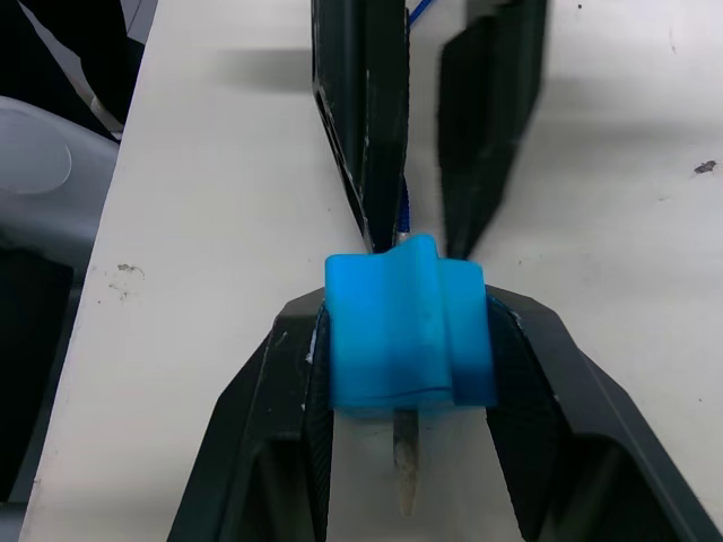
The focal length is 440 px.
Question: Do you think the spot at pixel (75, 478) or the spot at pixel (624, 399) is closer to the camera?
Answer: That's the spot at pixel (624, 399).

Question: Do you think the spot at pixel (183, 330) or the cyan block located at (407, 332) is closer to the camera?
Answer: That's the cyan block located at (407, 332).

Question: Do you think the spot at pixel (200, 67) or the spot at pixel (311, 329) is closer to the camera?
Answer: That's the spot at pixel (311, 329).

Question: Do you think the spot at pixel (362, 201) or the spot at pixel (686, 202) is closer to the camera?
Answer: That's the spot at pixel (362, 201).

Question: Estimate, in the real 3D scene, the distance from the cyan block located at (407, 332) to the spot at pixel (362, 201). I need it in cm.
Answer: Estimated: 3.2 centimeters.

